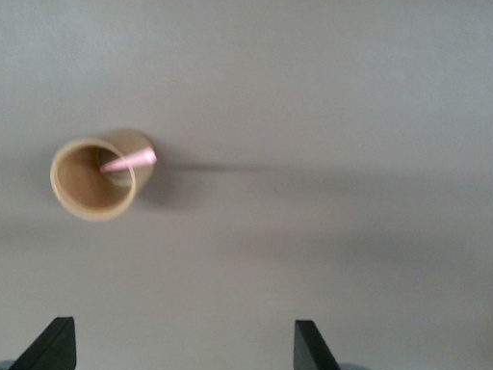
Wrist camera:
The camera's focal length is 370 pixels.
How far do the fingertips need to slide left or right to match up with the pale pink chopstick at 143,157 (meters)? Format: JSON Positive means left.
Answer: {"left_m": 0.065}
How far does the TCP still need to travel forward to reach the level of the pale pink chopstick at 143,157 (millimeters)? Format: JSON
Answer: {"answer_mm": 267}
